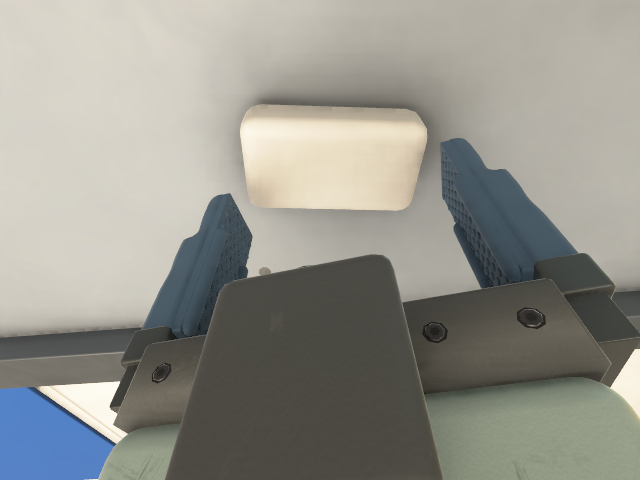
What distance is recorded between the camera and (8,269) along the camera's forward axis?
251 millimetres

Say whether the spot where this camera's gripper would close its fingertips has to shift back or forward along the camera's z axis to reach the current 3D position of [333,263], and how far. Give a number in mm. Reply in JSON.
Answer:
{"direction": "back", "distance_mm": 100}

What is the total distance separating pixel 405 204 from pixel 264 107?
0.286 ft

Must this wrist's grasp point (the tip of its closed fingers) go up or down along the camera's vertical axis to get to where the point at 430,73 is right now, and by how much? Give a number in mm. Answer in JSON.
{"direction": "up", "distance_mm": 60}

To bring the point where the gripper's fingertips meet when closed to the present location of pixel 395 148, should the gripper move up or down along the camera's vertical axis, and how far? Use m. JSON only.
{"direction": "up", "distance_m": 0.021}

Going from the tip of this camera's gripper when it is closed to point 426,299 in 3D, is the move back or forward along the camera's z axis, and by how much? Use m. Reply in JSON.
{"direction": "back", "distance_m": 0.084}

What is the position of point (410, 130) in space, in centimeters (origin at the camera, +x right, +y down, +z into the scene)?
(4.2, -5.0, 15.4)

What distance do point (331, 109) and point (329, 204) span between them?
47 millimetres

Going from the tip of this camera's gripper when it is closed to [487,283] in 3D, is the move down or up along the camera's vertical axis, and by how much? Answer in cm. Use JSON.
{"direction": "down", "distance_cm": 3.6}

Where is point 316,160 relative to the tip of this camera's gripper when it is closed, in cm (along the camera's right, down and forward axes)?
(-0.9, -1.7, 0.4)

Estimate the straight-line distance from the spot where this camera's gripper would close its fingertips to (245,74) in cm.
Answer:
7.4

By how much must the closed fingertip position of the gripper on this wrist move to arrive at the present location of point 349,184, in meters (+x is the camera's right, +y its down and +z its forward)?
(0.007, -0.007, 0.013)

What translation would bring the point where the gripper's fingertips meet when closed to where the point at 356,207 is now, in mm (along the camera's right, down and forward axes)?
(12, 4, 23)

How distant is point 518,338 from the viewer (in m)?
0.061

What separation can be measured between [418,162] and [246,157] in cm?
8.4

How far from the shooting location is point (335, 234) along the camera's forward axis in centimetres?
23.0

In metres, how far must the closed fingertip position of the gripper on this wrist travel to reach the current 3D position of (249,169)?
0.045

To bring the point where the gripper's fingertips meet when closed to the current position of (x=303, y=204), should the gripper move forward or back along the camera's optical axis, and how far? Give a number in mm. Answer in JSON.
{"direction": "forward", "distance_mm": 21}

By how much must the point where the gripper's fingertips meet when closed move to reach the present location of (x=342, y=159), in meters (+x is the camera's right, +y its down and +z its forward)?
(0.003, -0.017, 0.004)

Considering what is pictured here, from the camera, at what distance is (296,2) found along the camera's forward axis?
144mm
